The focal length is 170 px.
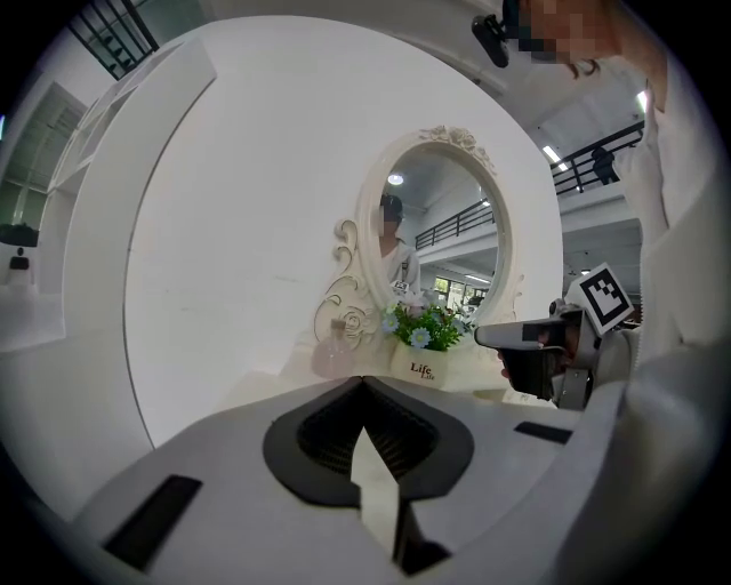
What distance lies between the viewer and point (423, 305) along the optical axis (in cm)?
33.2

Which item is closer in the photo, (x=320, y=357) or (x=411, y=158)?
(x=320, y=357)

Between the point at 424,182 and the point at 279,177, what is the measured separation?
15.92 inches

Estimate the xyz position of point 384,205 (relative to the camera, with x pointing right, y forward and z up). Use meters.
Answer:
(0.052, 0.413, 0.224)

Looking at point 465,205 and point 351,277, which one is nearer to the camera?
point 351,277

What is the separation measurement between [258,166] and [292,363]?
1.693 ft

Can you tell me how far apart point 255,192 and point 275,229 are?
4.91 inches

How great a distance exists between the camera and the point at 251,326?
0.366 meters

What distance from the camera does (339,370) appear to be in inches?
13.13

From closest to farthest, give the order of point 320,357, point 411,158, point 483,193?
point 320,357, point 411,158, point 483,193

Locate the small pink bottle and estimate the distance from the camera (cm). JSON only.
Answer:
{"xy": [335, 352], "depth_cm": 37.6}

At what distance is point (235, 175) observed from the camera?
0.351m

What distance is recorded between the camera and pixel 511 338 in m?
0.153

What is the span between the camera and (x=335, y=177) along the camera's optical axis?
1.263ft

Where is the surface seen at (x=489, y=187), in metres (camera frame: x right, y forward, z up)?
(0.434, 0.466, 0.362)

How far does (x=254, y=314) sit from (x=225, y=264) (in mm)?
146

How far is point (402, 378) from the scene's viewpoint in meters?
0.312

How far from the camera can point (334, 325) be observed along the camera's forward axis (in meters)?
0.370
